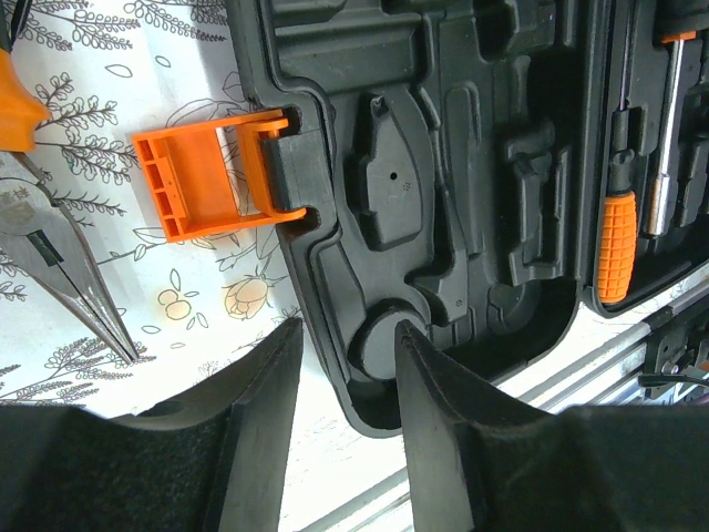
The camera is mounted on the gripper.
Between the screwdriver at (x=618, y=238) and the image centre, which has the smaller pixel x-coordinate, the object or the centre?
the centre
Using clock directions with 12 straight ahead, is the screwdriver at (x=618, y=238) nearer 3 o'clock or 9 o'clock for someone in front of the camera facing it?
9 o'clock
